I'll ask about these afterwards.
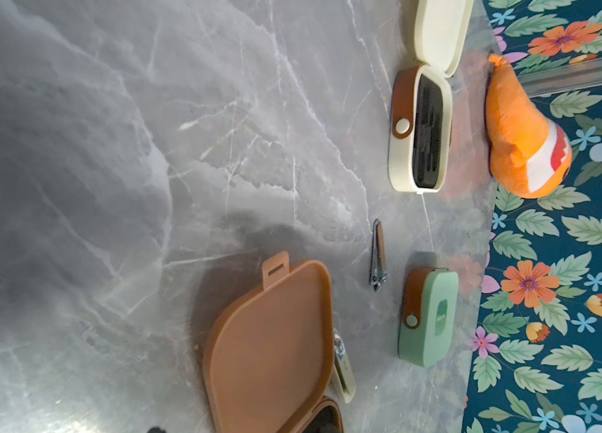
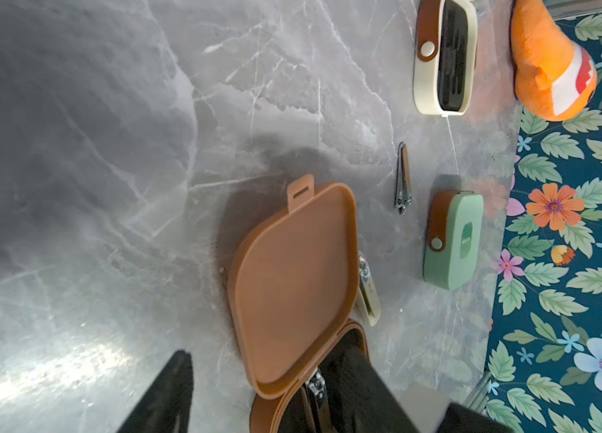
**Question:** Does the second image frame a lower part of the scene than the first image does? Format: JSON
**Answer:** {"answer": "yes"}

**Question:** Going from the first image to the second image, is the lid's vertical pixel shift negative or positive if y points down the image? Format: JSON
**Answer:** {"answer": "negative"}

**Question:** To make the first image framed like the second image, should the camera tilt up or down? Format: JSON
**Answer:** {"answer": "down"}

